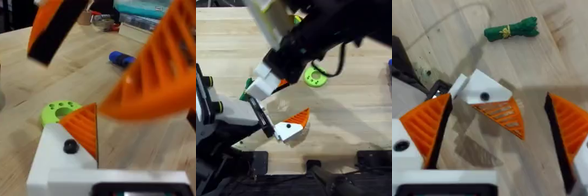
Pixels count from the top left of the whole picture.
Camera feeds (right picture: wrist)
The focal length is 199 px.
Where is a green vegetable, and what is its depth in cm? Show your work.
Position in the image: (512, 29)
Endpoints: (484, 32), (536, 26)
Size in the image = √((536 - 484)² + (32 - 26)²) = 52 px
Physical size ≈ 9.9 cm
Depth = focal length × physical size / size in the image = 199 × 9.9 / 52 = 37.9 cm
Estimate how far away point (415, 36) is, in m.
0.44
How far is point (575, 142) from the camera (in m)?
0.12
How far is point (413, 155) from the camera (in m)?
0.11
